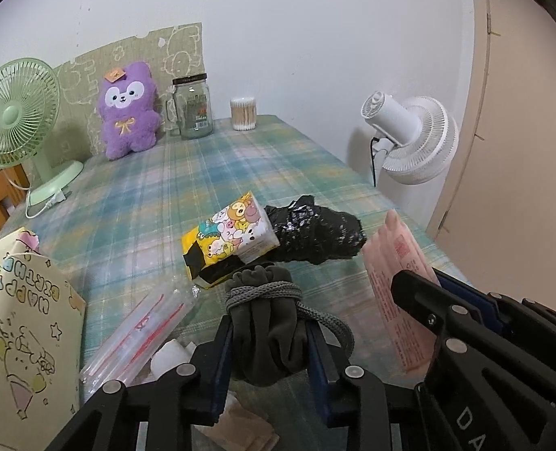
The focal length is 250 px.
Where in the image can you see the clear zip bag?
(142, 336)

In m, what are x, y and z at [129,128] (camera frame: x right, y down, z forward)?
(-0.303, -0.213, 0.427)

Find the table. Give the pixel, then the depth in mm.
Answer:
(135,202), 301 mm

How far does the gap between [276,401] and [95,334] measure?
156 millimetres

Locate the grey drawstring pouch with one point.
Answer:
[268,332]

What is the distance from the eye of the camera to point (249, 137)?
18.67 inches

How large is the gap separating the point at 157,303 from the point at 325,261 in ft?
0.467

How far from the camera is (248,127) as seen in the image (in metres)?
0.522

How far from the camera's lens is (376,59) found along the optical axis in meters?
0.616

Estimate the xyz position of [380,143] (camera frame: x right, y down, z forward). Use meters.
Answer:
(0.281, -0.234, 0.625)

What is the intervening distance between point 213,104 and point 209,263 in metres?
0.530

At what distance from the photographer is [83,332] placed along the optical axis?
0.150 metres

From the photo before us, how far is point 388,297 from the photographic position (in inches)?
5.14

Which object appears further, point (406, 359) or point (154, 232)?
point (154, 232)

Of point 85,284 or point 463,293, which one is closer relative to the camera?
point 463,293

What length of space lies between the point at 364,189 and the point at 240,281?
0.248 m

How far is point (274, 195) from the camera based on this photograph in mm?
300

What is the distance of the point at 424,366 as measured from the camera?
95 millimetres

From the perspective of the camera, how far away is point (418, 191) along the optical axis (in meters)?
1.055

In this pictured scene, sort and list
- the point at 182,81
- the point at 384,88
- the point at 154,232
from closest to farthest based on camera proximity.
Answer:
1. the point at 154,232
2. the point at 182,81
3. the point at 384,88
